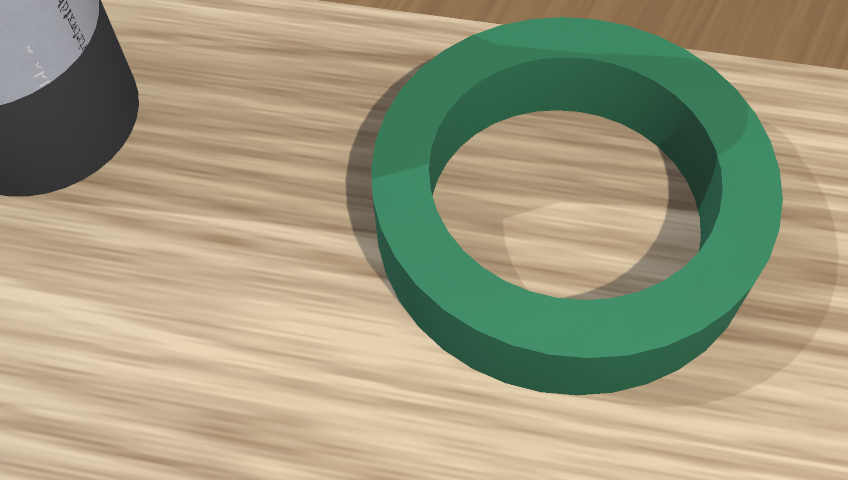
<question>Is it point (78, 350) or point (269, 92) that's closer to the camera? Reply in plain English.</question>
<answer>Of point (78, 350) and point (269, 92), the camera is closer to point (78, 350).</answer>
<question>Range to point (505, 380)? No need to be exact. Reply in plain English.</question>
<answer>The camera sees point (505, 380) at a depth of 24 cm.</answer>
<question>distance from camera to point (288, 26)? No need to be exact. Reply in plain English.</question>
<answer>The z-distance from the camera to point (288, 26) is 31 cm.</answer>
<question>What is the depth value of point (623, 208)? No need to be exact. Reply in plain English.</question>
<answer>Point (623, 208) lies at roughly 27 cm from the camera.</answer>
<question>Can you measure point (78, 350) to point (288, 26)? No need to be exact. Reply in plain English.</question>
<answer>In the real scene, point (78, 350) and point (288, 26) are separated by 12 cm, point to point.</answer>
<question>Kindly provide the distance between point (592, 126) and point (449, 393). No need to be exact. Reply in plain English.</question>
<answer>Point (449, 393) lies at a distance from point (592, 126) of about 9 cm.</answer>
